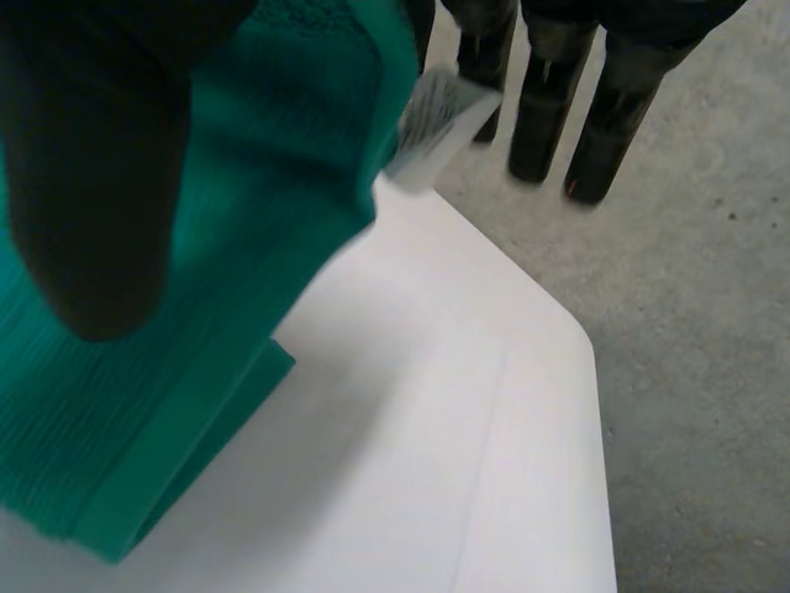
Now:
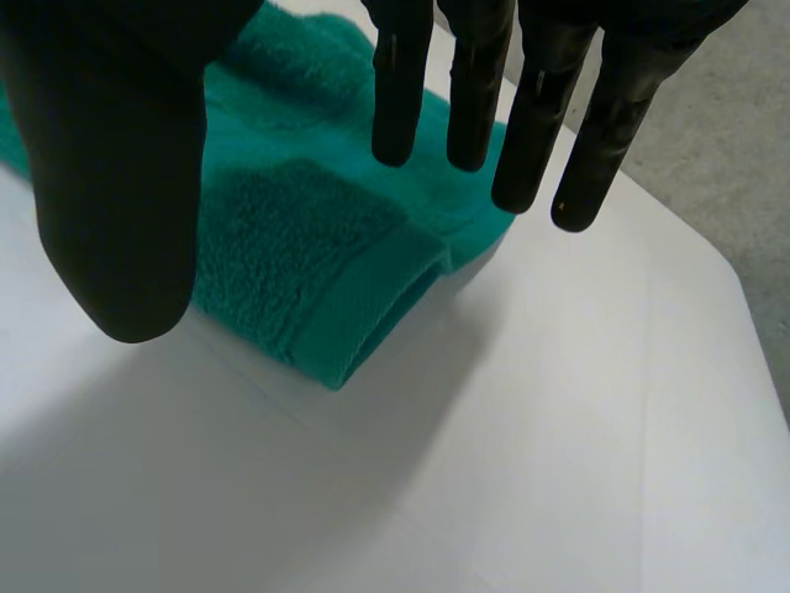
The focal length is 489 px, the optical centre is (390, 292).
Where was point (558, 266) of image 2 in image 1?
[412, 371]
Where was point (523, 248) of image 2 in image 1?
[380, 357]
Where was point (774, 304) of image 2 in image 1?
[624, 370]
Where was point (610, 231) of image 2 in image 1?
[473, 322]
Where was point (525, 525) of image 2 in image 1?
out of view
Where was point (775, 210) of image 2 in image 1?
[623, 292]
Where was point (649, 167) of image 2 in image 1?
[523, 247]
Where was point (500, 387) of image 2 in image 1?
[331, 511]
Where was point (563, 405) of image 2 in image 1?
[390, 520]
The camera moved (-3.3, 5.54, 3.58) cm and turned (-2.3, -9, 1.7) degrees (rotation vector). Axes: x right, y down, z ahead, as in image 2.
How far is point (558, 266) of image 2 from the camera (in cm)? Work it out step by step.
Match in image 1: (412, 371)
Lens distortion: small
Corrected for the turn = (412, 371) rotated by (2.3, 9, -1.7) degrees = (492, 350)
Disparity in y = 350 - 266 = 84 px
Pixels from centre = 350 - 292 = 58 px
Depth = (focal length * move down - pixels from centre * move ahead) / disparity = (489 * 5.54 - 58 * 3.58) / 84 = (2709.06 - 207.64) / 84 = 2501.42 / 84 = 29.8 cm
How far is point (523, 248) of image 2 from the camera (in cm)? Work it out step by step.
Match in image 1: (380, 357)
Lens distortion: small
Corrected for the turn = (380, 357) rotated by (2.3, 9, -1.7) degrees = (459, 337)
Disparity in y = 337 - 248 = 89 px
Pixels from centre = 337 - 292 = 45 px
Depth = (focal length * move down - pixels from centre * move ahead) / disparity = (489 * 5.54 - 45 * 3.58) / 89 = (2709.06 - 161.1) / 89 = 2547.96 / 89 = 28.6 cm
